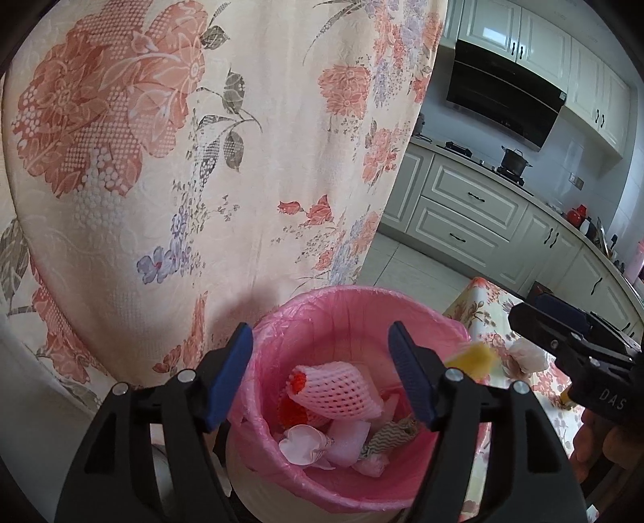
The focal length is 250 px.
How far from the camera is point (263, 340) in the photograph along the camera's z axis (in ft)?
0.66

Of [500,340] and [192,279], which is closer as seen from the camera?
[192,279]

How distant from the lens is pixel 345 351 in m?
0.34

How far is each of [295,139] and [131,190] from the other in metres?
0.17

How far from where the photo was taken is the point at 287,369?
0.911ft

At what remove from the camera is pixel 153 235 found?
9.6cm

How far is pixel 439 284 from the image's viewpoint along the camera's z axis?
1515mm

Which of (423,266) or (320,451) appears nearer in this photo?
(320,451)

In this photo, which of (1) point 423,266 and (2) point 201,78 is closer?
(2) point 201,78

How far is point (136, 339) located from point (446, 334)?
28.9 cm

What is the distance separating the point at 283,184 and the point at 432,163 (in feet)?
5.04

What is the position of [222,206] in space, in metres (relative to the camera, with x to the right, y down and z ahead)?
(-0.077, -0.046, 0.180)

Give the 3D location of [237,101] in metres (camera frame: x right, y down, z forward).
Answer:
(-0.057, -0.112, 0.137)

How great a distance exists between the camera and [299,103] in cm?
18.9

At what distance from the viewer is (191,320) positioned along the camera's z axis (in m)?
0.15

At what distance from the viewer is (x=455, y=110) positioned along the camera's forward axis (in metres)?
1.52

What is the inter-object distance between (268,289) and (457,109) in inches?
84.01

